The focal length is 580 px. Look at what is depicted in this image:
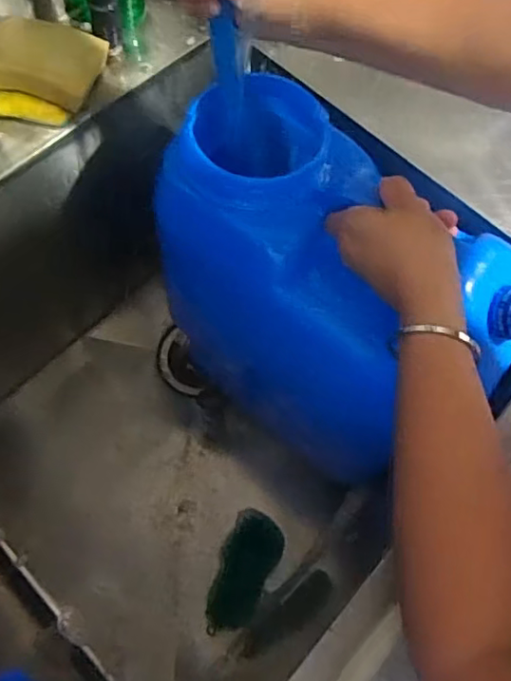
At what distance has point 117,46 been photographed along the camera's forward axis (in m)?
0.543

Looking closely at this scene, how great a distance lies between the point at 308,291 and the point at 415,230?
0.109 metres

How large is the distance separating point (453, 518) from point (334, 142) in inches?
12.63

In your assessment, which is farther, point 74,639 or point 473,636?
point 74,639

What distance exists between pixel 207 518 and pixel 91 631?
7.09 inches

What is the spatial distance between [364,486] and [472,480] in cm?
39.0

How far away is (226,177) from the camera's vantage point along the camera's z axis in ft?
1.411

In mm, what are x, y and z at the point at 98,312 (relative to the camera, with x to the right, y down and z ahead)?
(-234, -42, 857)

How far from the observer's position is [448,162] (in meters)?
0.534

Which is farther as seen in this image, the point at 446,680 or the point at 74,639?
the point at 74,639

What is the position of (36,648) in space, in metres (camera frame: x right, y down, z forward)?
(-0.240, 0.334, 0.649)

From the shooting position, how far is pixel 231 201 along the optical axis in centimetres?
44.5

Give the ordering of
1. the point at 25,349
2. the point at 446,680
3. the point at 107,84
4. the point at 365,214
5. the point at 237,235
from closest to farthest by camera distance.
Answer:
1. the point at 446,680
2. the point at 365,214
3. the point at 237,235
4. the point at 107,84
5. the point at 25,349

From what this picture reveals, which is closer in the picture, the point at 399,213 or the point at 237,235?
the point at 399,213

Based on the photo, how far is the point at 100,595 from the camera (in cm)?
70.1

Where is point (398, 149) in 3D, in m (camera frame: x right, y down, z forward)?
(0.130, -0.176, 0.532)

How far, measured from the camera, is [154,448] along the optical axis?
0.761m

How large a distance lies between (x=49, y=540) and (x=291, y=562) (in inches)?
11.56

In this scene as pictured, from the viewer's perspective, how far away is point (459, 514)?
1.010 ft

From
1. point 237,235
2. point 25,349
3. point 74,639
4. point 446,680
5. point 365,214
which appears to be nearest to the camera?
point 446,680

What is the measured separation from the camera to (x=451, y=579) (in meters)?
0.288

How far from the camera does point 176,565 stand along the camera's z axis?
2.376ft

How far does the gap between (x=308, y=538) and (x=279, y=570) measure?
0.054 m
